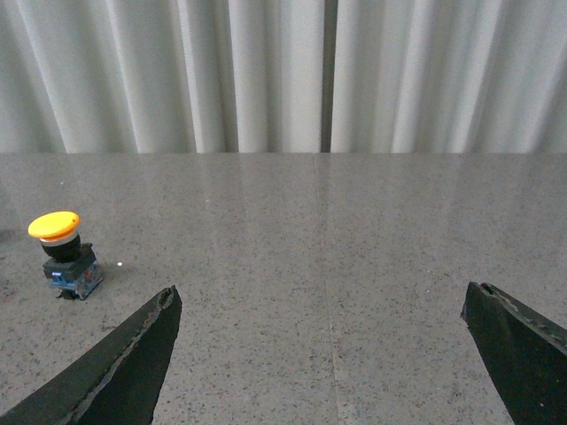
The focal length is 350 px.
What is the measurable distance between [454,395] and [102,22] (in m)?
0.71

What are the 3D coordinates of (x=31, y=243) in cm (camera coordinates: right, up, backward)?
(-29.5, -3.2, -40.9)

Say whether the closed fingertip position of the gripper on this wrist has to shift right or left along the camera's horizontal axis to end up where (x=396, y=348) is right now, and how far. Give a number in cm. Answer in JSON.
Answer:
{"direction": "right", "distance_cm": 8.1}

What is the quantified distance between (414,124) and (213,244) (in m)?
0.46

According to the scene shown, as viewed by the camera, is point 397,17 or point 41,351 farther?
point 397,17

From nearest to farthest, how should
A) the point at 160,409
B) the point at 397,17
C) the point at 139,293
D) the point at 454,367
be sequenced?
the point at 160,409 < the point at 454,367 < the point at 139,293 < the point at 397,17

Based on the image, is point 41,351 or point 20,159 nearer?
point 41,351

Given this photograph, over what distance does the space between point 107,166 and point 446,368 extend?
1.931ft

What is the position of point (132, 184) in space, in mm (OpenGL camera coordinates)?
(-236, 50, -547)

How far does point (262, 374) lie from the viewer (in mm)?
258

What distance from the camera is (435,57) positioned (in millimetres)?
612

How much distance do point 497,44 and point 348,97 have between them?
260 millimetres

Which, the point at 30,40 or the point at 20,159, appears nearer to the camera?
the point at 30,40

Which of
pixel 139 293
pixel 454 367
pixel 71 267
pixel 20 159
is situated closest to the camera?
pixel 454 367

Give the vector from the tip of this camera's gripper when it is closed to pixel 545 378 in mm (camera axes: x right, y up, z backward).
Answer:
(47, -12, 27)

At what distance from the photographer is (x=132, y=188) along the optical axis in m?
0.54

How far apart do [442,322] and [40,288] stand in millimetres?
376

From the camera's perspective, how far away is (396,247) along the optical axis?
15.60 inches

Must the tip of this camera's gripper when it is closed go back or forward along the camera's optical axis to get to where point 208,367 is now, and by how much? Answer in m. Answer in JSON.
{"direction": "forward", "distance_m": 0.163}

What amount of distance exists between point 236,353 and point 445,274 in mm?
222

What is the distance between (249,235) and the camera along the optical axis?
1.373 ft

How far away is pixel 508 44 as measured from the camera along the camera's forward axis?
1.992ft

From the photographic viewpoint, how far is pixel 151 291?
1.102 ft

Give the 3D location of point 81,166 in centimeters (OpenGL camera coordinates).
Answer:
(-35.3, 8.7, -61.2)

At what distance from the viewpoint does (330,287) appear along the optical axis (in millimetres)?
339

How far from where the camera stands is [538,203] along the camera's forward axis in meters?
0.49

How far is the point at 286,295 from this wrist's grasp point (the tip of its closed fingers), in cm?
23.6
